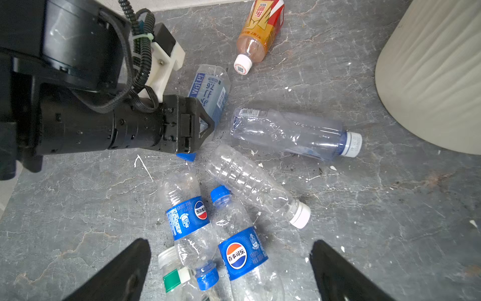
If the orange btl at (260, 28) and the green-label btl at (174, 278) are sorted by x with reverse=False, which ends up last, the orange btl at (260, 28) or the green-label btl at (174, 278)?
The orange btl.
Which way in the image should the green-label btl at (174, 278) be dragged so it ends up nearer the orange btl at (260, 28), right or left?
Right.
